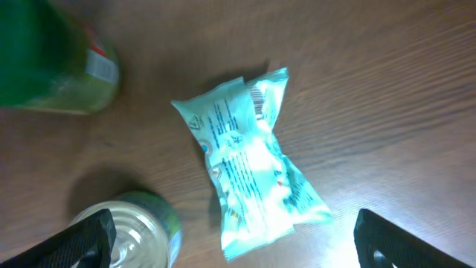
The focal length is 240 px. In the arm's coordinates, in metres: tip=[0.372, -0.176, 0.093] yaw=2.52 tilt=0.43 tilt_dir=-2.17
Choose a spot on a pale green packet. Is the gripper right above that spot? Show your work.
Pale green packet: pixel (270, 199)
Spot straight below the gripper: (236, 184)
Error right in the image ≈ 0.023 m
Error up in the image ≈ -0.011 m
Image right, in the arm's axes = (cos(yaw), sin(yaw)) = (cos(2.52), sin(2.52)) = (-0.813, 0.582)
Image up, in the arm's axes = (-sin(yaw), cos(yaw)) = (-0.582, -0.813)
Move = error right * image right + error up * image up = 0.023 * (-0.813, 0.582) + (-0.011) * (-0.582, -0.813) = (-0.012, 0.022) m
Goal = tip + move = (0.372, -0.176) + (-0.012, 0.022) = (0.360, -0.154) m
Length of the move = sqrt((-0.012)^2 + 0.022^2) = 0.025 m
Lined up (within 0.02 m)? 0.025 >= 0.02, so no
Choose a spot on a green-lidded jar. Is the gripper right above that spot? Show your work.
Green-lidded jar: pixel (60, 69)
Spot straight below the gripper: (236, 184)
Error right in the image ≈ -0.097 m
Error up in the image ≈ 0.068 m
Image right, in the arm's axes = (cos(yaw), sin(yaw)) = (cos(2.52), sin(2.52)) = (-0.813, 0.582)
Image up, in the arm's axes = (-sin(yaw), cos(yaw)) = (-0.582, -0.813)
Move = error right * image right + error up * image up = -0.097 * (-0.813, 0.582) + 0.068 * (-0.582, -0.813) = (0.039, -0.112) m
Goal = tip + move = (0.372, -0.176) + (0.039, -0.112) = (0.411, -0.288) m
Length of the move = sqrt(0.039^2 + (-0.112)^2) = 0.119 m
Lined up (within 0.02 m)? 0.119 >= 0.02, so no
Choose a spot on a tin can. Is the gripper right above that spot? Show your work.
Tin can: pixel (146, 248)
Spot straight below the gripper: (236, 184)
Error right in the image ≈ -0.063 m
Error up in the image ≈ -0.046 m
Image right, in the arm's axes = (cos(yaw), sin(yaw)) = (cos(2.52), sin(2.52)) = (-0.813, 0.582)
Image up, in the arm's axes = (-sin(yaw), cos(yaw)) = (-0.582, -0.813)
Move = error right * image right + error up * image up = -0.063 * (-0.813, 0.582) + (-0.046) * (-0.582, -0.813) = (0.078, 0.001) m
Goal = tip + move = (0.372, -0.176) + (0.078, 0.001) = (0.450, -0.175) m
Length of the move = sqrt(0.078^2 + 0.001^2) = 0.078 m
Lined up (within 0.02 m)? 0.078 >= 0.02, so no
